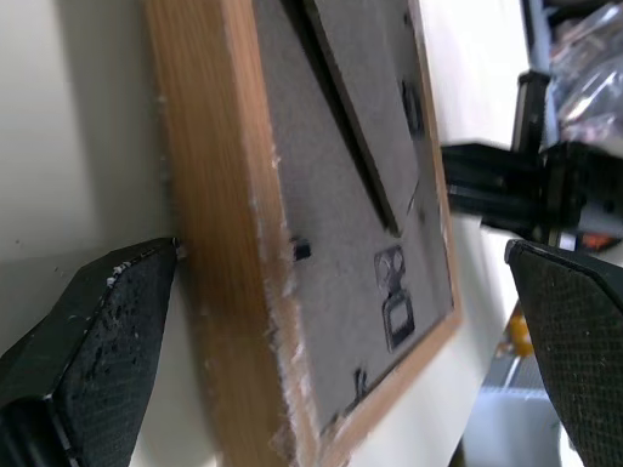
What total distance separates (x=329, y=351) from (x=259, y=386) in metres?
0.02

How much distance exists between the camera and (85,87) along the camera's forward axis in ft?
0.29

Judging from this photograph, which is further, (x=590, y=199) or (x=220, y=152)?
(x=590, y=199)

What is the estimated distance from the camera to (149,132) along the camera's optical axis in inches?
3.97

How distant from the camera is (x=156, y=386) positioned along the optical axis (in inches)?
3.83

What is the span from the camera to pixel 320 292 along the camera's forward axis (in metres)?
0.10

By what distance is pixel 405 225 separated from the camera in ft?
0.49

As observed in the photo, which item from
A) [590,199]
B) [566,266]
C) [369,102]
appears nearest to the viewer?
[566,266]

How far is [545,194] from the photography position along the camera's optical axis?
0.23 metres

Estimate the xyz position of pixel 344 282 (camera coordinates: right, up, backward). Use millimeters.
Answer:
(8, -11, -113)

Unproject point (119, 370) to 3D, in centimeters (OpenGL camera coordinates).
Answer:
(-2.8, -2.0, -7.0)

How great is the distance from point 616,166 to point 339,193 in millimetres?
170

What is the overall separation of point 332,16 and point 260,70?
0.109 ft

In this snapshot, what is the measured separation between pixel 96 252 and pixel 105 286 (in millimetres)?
24

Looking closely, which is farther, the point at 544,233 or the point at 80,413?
the point at 544,233

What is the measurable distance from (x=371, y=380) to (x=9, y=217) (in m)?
0.09

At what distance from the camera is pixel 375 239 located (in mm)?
134

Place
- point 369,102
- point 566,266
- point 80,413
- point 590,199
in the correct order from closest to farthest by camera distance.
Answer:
1. point 80,413
2. point 566,266
3. point 369,102
4. point 590,199

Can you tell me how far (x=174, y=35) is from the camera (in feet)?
0.28

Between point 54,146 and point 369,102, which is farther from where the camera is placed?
point 369,102

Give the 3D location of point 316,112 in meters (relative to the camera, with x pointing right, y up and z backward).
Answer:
(0.001, 0.028, -0.108)

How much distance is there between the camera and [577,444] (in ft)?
0.26
